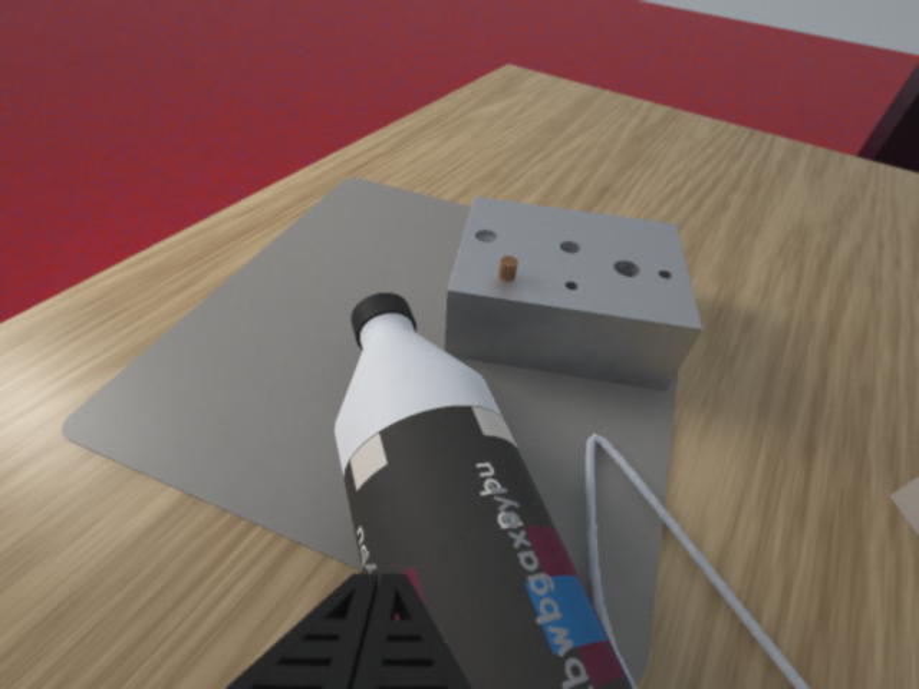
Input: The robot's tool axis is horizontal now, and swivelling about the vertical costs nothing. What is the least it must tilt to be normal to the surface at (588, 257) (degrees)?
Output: around 89 deg
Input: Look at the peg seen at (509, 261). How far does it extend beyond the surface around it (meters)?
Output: around 0.01 metres
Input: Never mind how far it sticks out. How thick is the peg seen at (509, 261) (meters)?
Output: around 0.01 metres
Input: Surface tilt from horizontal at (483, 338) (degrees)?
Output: around 90 deg
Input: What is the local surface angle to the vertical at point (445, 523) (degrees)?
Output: around 78 deg
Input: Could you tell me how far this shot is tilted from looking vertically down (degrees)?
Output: around 43 deg
